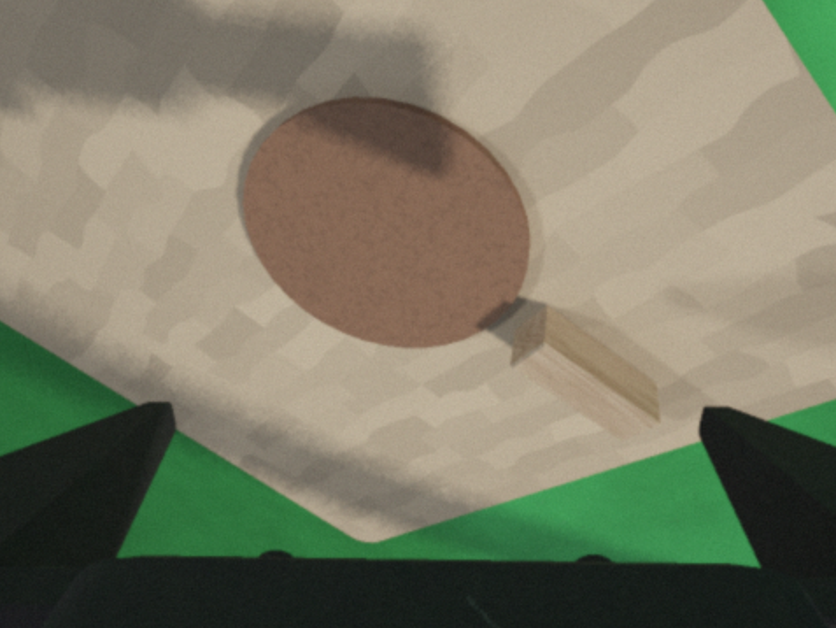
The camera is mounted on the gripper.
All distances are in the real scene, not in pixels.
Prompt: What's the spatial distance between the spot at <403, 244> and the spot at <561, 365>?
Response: approximately 6.5 centimetres

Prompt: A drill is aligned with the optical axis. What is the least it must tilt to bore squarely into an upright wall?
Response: approximately 45°

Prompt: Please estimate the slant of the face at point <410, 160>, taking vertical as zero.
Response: approximately 90°

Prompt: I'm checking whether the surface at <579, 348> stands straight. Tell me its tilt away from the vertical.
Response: approximately 0°

